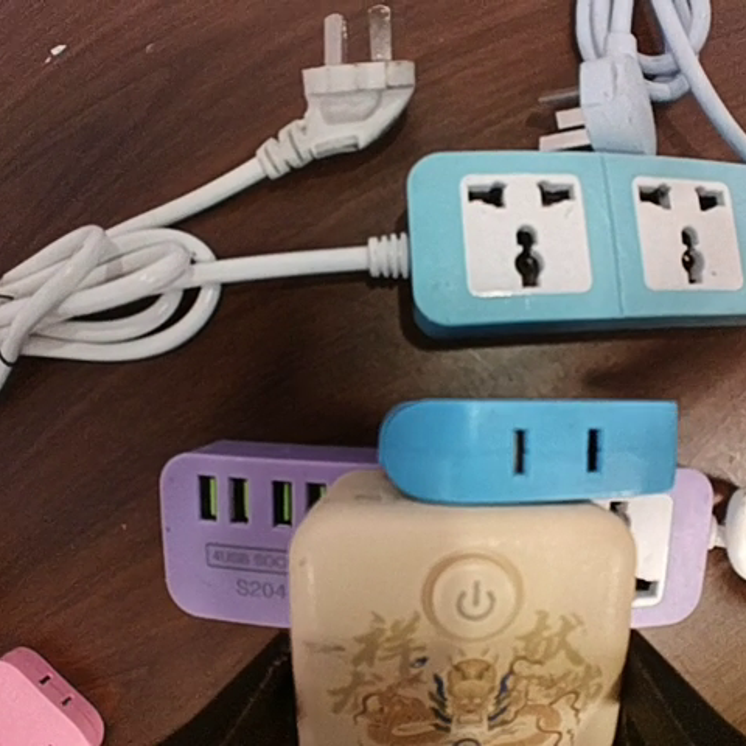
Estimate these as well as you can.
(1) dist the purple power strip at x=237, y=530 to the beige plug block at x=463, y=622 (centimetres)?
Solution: Roughly 8.3 cm in a straight line.
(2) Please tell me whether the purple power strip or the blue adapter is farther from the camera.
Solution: The purple power strip is further away.
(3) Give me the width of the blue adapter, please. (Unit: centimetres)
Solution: Around 1.6 cm, I'd say.
